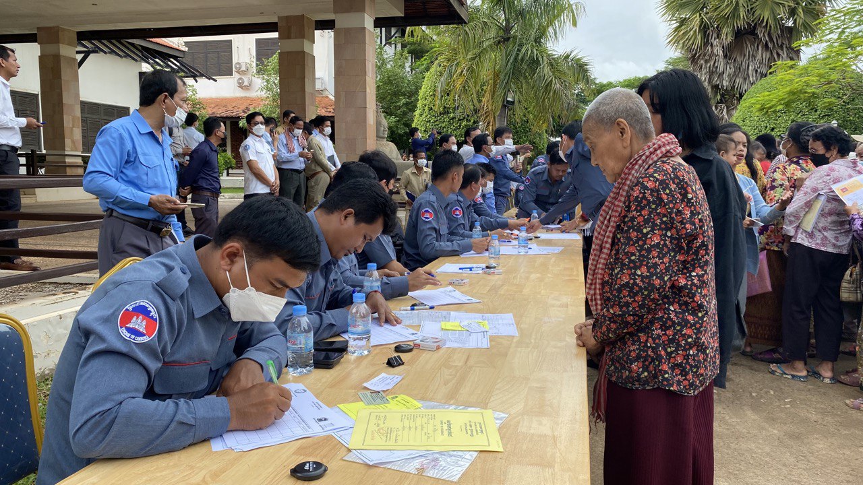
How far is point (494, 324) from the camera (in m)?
2.531
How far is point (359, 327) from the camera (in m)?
2.227
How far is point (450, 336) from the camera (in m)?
2.297
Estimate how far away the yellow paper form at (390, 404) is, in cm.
161.3
